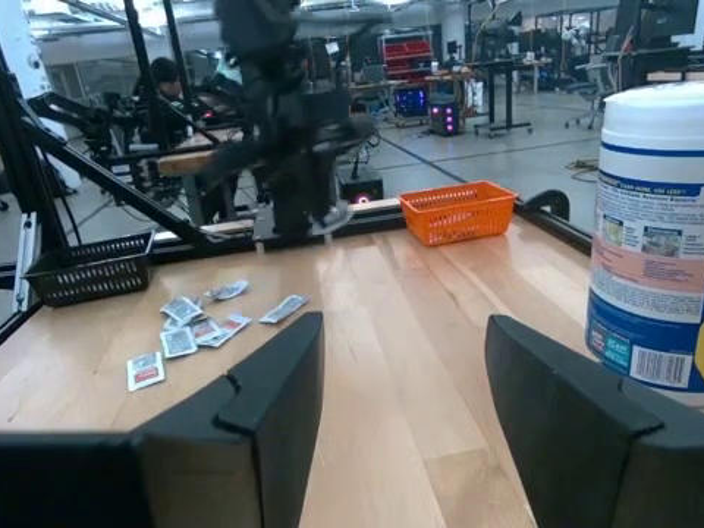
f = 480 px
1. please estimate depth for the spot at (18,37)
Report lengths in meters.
The distance from the camera to the spot at (18,37) is 4.20 m.
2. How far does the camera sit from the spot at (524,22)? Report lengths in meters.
From where the picture was taken, the spot at (524,22) is about 4.35 m away.
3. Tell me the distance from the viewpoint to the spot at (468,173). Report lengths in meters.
The scene depth at the spot at (468,173) is 3.18 m.
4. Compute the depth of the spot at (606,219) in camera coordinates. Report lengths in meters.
Looking through the camera, the spot at (606,219) is about 0.33 m away.
